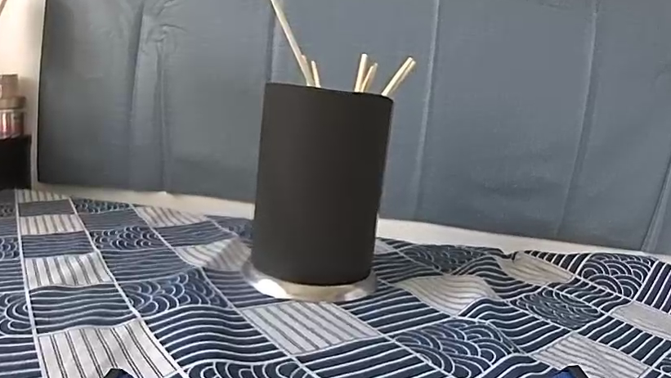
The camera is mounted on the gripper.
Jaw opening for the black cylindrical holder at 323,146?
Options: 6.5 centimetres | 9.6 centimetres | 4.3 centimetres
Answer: 9.6 centimetres
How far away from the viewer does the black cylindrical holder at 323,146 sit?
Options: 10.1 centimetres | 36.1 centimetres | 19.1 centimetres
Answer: 36.1 centimetres
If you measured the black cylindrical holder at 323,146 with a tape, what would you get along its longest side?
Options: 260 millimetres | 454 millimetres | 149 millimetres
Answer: 149 millimetres
